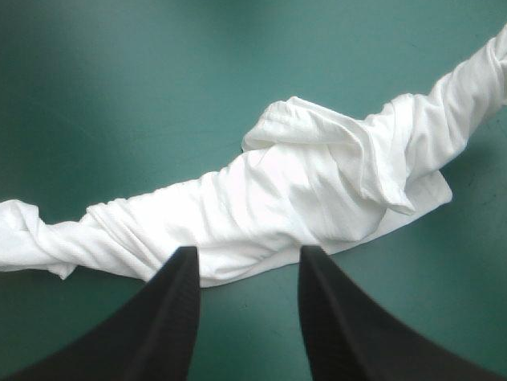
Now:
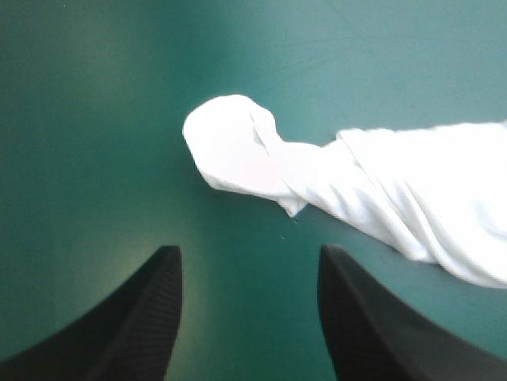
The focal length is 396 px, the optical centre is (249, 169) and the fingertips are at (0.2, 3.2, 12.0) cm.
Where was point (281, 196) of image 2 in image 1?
[48, 264]
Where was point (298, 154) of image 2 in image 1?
[55, 229]
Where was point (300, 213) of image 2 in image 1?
[71, 275]
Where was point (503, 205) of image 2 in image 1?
[201, 226]
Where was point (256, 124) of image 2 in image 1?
[24, 217]
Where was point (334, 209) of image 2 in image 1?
[88, 262]
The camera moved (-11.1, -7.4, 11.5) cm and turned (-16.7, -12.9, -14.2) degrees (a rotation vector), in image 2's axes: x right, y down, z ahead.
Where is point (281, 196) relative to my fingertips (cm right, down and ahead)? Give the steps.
Match in image 1: (48, 264)
Lens distortion: small
Corrected for the turn = (48, 264) rotated by (16.7, 12.9, 14.2) degrees = (150, 108)
Shift in x = 150 - 281 = -131 px
Pixels from centre = 150 - 249 = -99 px
Depth = (focal length * move right - pixels from centre * move ahead) / shift = (396 * (-11.1) - (-99) * 11.5) / (-131) = (-4395.6 - (-1138.5)) / (-131) = -3257.1 / (-131) = 24.9 cm
Right of the camera = (x - centre x) * depth / focal length = (281 - 249) * 24.9 / 396 = 2.0 cm
Down from the camera = (y - centre y) * depth / focal length = (196 - 169) * 24.9 / 396 = 1.7 cm
From the fingertips = (right, down, depth) - fingertips = (2.0, 1.7, 24.9) - (0.2, 3.2, 12.0) = (1.8, -1.5, 12.9) cm
Between the fingers? no
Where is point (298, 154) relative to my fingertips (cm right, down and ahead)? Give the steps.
Match in image 1: (55, 229)
Lens distortion: small
Corrected for the turn = (55, 229) rotated by (16.7, 12.9, 14.2) degrees = (160, 77)
Shift in x = 160 - 298 = -138 px
Pixels from centre = 160 - 249 = -89 px
Depth = (focal length * move right - pixels from centre * move ahead) / shift = (396 * (-11.1) - (-89) * 11.5) / (-138) = (-4395.6 - (-1023.5)) / (-138) = -3372.1 / (-138) = 24.4 cm
Right of the camera = (x - centre x) * depth / focal length = (298 - 249) * 24.4 / 396 = 3.0 cm
Down from the camera = (y - centre y) * depth / focal length = (154 - 169) * 24.4 / 396 = -0.9 cm
From the fingertips = (right, down, depth) - fingertips = (3.0, -0.9, 24.4) - (0.2, 3.2, 12.0) = (2.8, -4.1, 12.4) cm
Between the fingers? no
